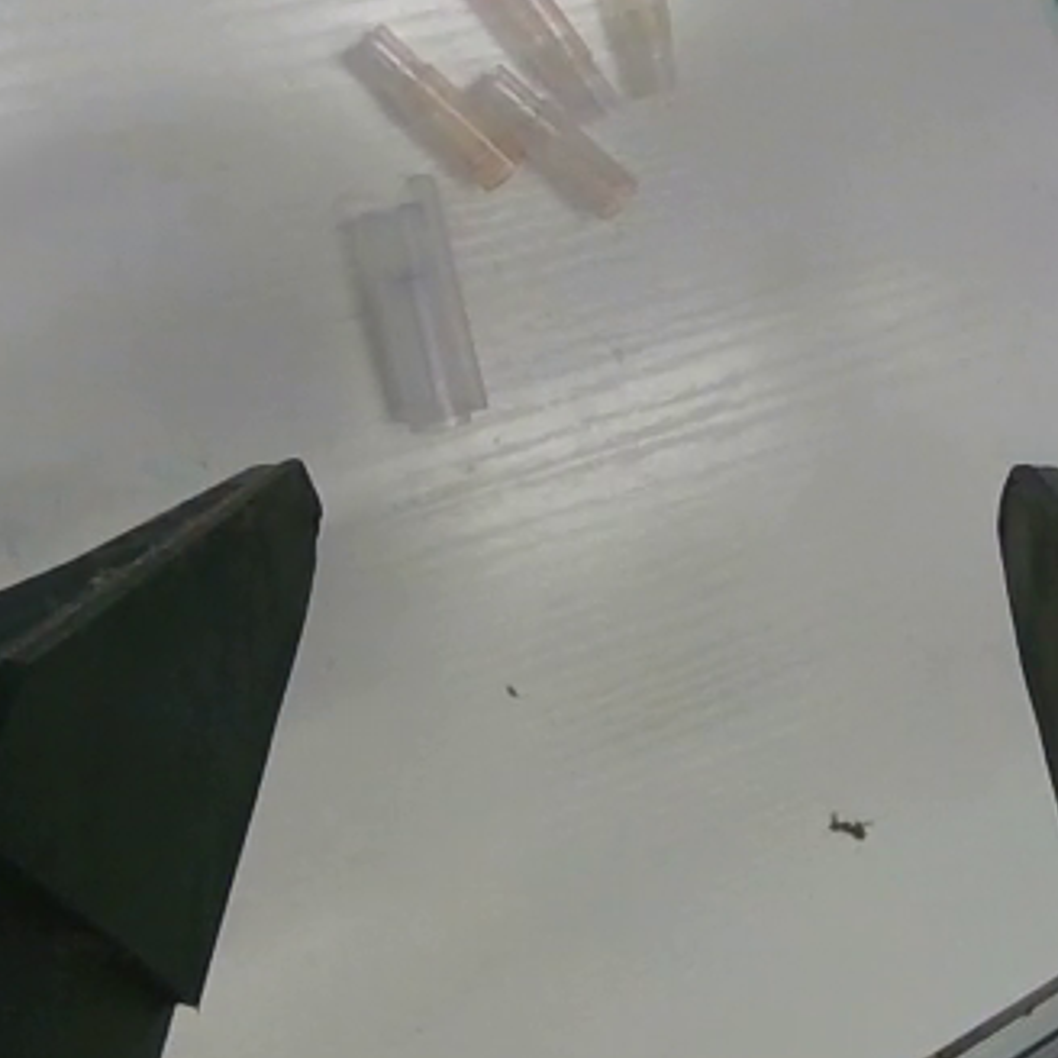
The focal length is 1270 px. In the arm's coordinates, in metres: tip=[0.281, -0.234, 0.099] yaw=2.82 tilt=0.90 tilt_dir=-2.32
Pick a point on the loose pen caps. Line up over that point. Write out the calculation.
Loose pen caps: at (449, 124)
Going straight down, the gripper lands at: (447, 402)
Error right in the picture: about 0.002 m
Error up in the picture: about 0.049 m
Picture right, in the arm's axes = (cos(yaw), sin(yaw)) = (cos(2.82), sin(2.82)) = (-0.949, 0.316)
Picture up, in the arm's axes = (-sin(yaw), cos(yaw)) = (-0.316, -0.949)
Move = error right * picture right + error up * picture up = 0.002 * (-0.949, 0.316) + 0.049 * (-0.316, -0.949) = (-0.017, -0.046) m
Goal = tip + move = (0.281, -0.234) + (-0.017, -0.046) = (0.264, -0.280) m
Distance to move = sqrt((-0.017)^2 + (-0.046)^2) = 0.049 m
Lined up before the move (within 0.02 m)? 0.049 >= 0.02, so no
